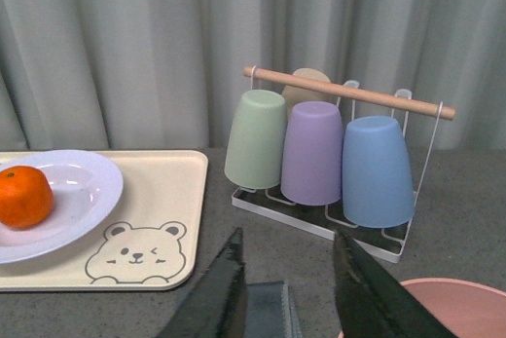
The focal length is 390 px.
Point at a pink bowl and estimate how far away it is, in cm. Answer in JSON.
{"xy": [487, 317], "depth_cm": 30.6}
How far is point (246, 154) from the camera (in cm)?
47.1
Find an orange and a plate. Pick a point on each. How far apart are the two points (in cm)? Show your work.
Orange: at (18, 194), depth ≈ 46.9 cm
Plate: at (85, 180), depth ≈ 58.1 cm
Gap across the image ≈ 3.7 cm
Depth gap = 58.1 − 46.9 = 11.2 cm
Straight-line distance = √(gap across the image² + depth gap²) = √(3.7² + 11.2²) = 11.8 cm
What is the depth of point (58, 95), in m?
0.61
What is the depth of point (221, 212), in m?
0.54
